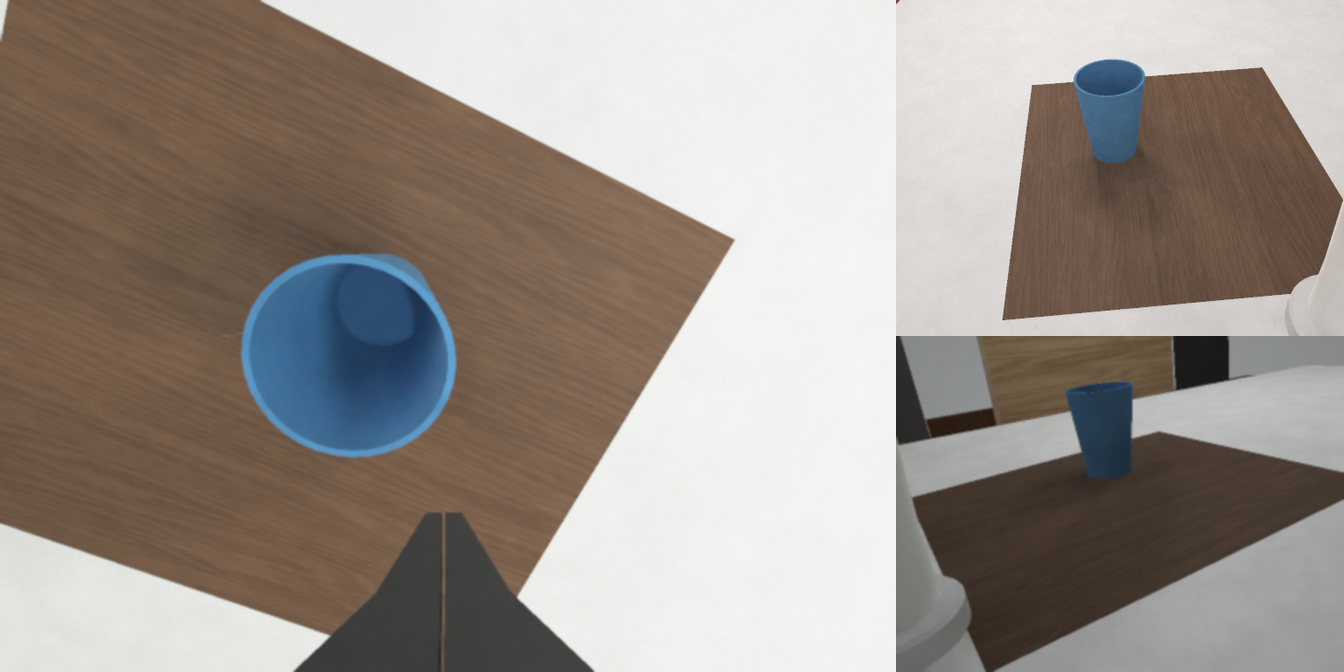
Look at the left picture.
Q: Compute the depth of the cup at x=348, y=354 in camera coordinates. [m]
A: 0.279 m.
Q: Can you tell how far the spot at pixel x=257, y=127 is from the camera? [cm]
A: 27.1 cm.
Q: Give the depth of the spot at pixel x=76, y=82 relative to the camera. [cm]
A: 26.4 cm.
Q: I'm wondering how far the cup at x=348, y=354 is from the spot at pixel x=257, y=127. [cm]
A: 13.6 cm.
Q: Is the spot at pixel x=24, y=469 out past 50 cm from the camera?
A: No.
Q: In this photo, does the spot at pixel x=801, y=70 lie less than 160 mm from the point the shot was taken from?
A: No.
